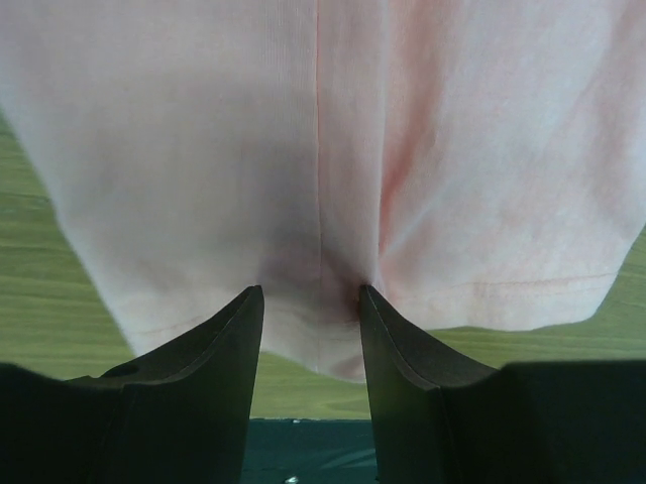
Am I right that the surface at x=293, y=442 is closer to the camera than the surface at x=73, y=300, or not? No.
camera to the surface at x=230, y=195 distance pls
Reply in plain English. The camera is 13.5 cm from the surface at x=230, y=195.
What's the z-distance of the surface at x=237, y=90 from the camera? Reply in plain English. 11.6 cm.
